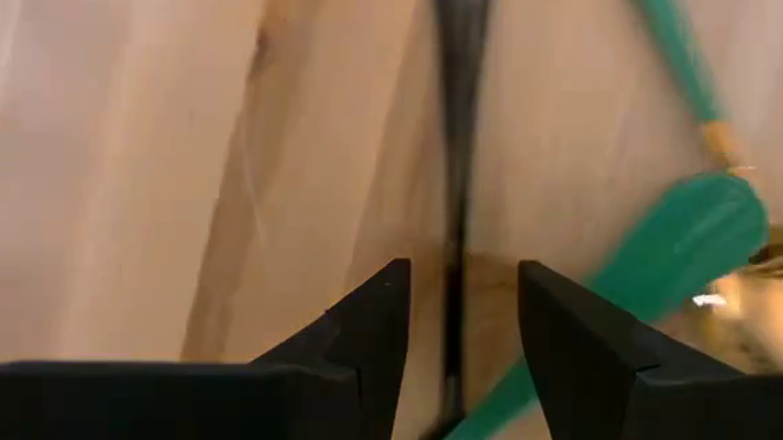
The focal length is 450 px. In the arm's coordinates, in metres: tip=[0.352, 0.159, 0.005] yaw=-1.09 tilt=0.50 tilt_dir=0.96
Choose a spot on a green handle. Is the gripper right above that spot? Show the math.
Green handle: at (673, 237)
Where the gripper would land: (464, 285)
Offset right in the image ≈ 0.048 m
Offset up in the image ≈ 0.011 m
Image right, in the arm's axes = (cos(yaw), sin(yaw)) = (cos(-1.09), sin(-1.09)) = (0.462, -0.887)
Image up, in the arm's axes = (-sin(yaw), cos(yaw)) = (0.887, 0.462)
Move = offset right × image right + offset up × image up = 0.048 × (0.462, -0.887) + 0.011 × (0.887, 0.462) = (0.032, -0.037) m
New position = tip + move = (0.352, 0.159) + (0.032, -0.037) = (0.384, 0.122) m
Length of the move = √(0.032² + (-0.037)²) = 0.049 m
Lined up (within 0.02 m)? 0.049 ≥ 0.02, so no
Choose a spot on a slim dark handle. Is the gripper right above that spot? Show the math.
Slim dark handle: at (458, 120)
Where the gripper would land: (464, 285)
Offset right in the image ≈ 0.000 m
Offset up in the image ≈ 0.041 m
Image right, in the arm's axes = (cos(yaw), sin(yaw)) = (cos(-1.09), sin(-1.09)) = (0.462, -0.887)
Image up, in the arm's axes = (-sin(yaw), cos(yaw)) = (0.887, 0.462)
Move = offset right × image right + offset up × image up = 0.000 × (0.462, -0.887) + 0.041 × (0.887, 0.462) = (0.036, 0.019) m
New position = tip + move = (0.352, 0.159) + (0.036, 0.019) = (0.388, 0.178) m
Length of the move = √(0.036² + 0.019²) = 0.041 m
Lined up (within 0.02 m)? 0.041 ≥ 0.02, so no
